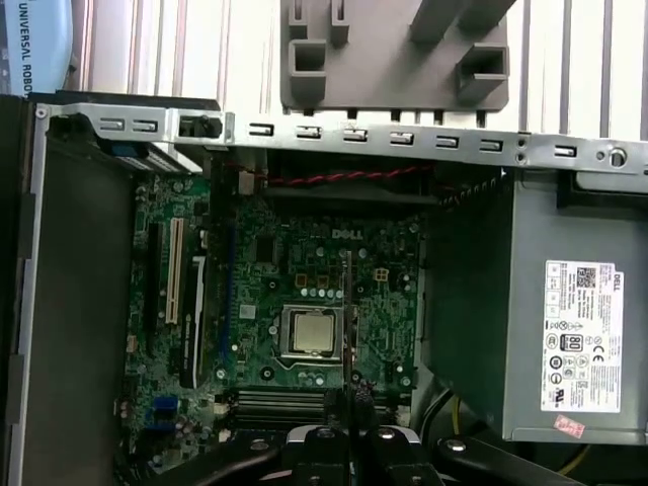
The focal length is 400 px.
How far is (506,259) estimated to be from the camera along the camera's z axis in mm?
211

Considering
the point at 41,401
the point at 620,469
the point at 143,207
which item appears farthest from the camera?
the point at 143,207

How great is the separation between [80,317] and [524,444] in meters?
0.38

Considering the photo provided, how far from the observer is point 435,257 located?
1.084 feet

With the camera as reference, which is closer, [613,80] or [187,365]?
[187,365]

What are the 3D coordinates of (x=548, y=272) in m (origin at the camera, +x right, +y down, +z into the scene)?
(0.117, 0.013, 0.207)

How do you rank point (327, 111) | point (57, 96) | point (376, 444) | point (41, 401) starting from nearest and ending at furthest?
1. point (376, 444)
2. point (57, 96)
3. point (41, 401)
4. point (327, 111)

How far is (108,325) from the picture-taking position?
30.9 cm

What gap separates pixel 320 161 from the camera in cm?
20.2

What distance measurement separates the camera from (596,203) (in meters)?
0.20

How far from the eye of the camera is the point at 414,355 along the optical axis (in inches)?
13.97

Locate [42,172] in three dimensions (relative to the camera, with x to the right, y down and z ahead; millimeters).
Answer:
(-134, -36, 189)

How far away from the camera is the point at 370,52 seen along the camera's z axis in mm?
358

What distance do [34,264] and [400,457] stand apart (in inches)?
7.32

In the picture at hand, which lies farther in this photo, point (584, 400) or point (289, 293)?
point (289, 293)

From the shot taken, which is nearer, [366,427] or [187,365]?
[366,427]

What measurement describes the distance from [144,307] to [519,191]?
0.946 feet

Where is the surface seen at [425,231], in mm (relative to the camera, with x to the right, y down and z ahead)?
(91, -15, 356)

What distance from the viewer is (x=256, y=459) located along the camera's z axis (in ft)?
0.33

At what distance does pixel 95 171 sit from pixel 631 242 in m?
0.34

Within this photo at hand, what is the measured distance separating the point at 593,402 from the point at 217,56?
0.38m

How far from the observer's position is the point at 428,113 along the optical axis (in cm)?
36.4

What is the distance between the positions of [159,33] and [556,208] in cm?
35.1
